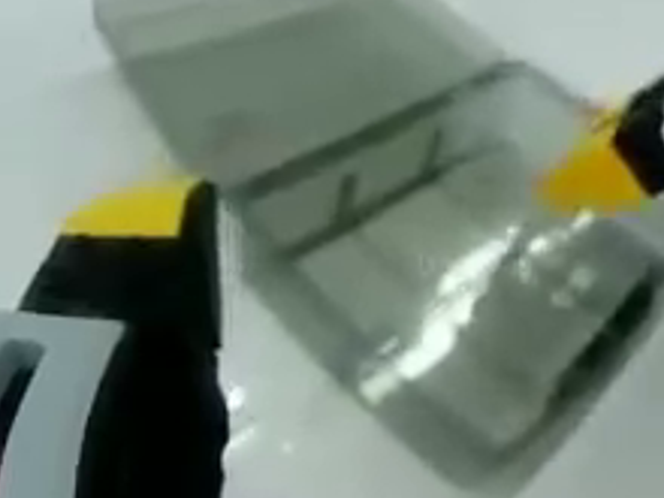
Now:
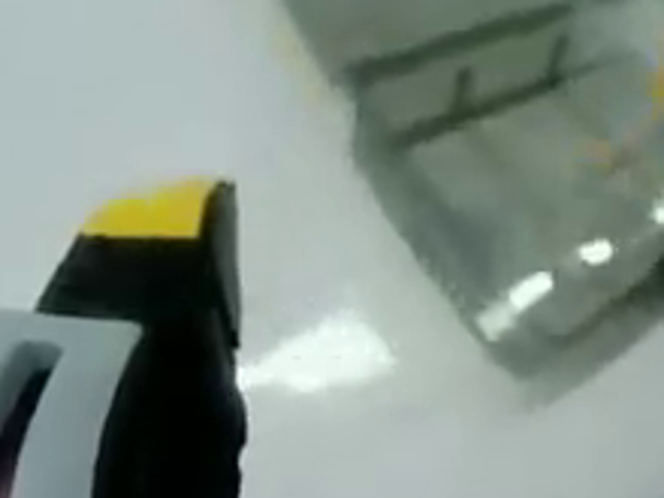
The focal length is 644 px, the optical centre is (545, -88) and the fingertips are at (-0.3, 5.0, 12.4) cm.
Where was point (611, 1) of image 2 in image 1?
[480, 88]
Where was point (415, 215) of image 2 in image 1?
[317, 331]
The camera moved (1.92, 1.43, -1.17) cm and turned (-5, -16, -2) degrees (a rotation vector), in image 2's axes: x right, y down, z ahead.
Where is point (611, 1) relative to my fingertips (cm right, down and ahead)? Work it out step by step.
In image 1: (480, 88)
Lens distortion: small
Corrected for the turn = (480, 88) rotated by (5, 16, 2) degrees = (656, 31)
Disparity in x = 656 - 611 = 45 px
Pixels from centre = 656 - 545 = 111 px
Depth = (focal length · move right - pixels from centre · move ahead) / disparity = (644 · 1.92 - 111 · (-1.17)) / 45 = (1236.48 - (-129.87)) / 45 = 1366.35 / 45 = 30.4 cm
Right of the camera = (x - centre x) · depth / focal length = (611 - 545) · 30.4 / 644 = 3.1 cm
Down from the camera = (y - centre y) · depth / focal length = (1 - (-88)) · 30.4 / 644 = 4.2 cm
From the fingertips = (right, down, depth) - fingertips = (3.1, 4.2, 30.4) - (-0.3, 5.0, 12.4) = (3.4, -0.8, 18.0) cm
Between the fingers? no
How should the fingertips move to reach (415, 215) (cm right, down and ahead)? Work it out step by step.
In image 1: (317, 331)
Lens distortion: too large to triangulate
Depth ≈ 18.8 cm
Right of the camera ≈ -4.2 cm
Down from the camera ≈ 9.8 cm
From the fingertips = (right, down, depth) - fingertips = (-4.2, 9.8, 18.8) - (-0.3, 5.0, 12.4) = (-3.9, 4.8, 6.4) cm
Between the fingers? no
